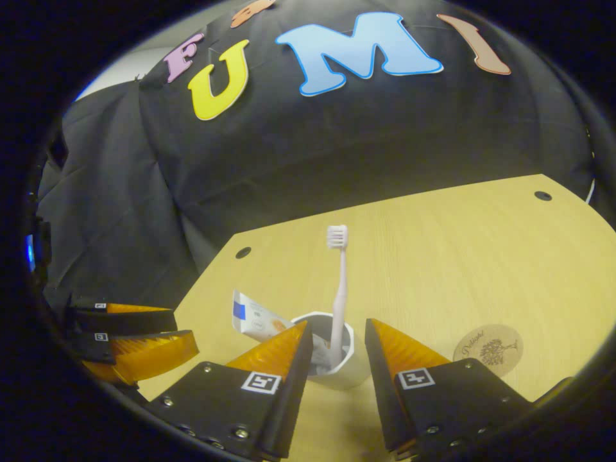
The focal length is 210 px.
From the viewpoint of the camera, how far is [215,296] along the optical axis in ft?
1.726

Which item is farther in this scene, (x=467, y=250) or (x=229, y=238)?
(x=229, y=238)

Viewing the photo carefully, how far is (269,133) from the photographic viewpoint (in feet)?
1.739

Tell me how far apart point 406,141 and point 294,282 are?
462 mm

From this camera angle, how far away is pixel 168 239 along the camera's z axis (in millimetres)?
827

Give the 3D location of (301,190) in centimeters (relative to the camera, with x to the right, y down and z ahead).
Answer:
(-2.1, -14.1, 63.0)

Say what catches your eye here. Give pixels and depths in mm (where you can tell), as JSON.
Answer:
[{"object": "paste", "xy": [256, 321]}, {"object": "coaster", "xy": [489, 348], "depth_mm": 120}, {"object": "table", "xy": [468, 257], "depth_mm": 259}, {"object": "brush", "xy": [340, 289]}]

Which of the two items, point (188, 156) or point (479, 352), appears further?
point (188, 156)

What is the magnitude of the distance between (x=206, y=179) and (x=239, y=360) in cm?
76.0

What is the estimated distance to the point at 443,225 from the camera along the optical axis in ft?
1.188

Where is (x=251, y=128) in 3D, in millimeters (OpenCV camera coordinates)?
(-168, -339, 530)

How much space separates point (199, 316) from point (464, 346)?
1.905 ft

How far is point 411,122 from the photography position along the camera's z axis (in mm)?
405

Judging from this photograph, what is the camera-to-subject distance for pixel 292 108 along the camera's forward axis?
0.462 m

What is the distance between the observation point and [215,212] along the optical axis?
77.9cm

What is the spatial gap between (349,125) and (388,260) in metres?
0.374

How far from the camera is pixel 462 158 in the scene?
415 millimetres

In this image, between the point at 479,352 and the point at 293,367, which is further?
the point at 479,352
